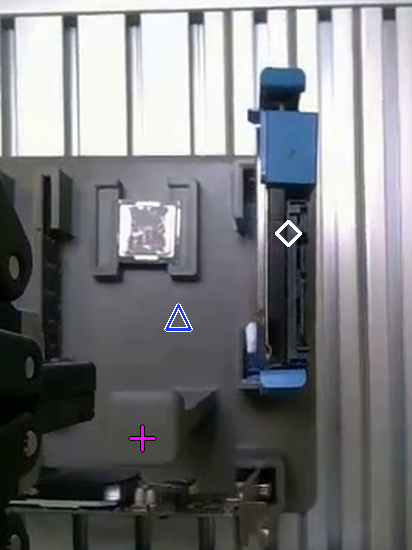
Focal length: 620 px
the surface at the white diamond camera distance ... 23 cm
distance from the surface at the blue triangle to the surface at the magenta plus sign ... 15 cm
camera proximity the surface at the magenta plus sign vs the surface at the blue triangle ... The surface at the magenta plus sign
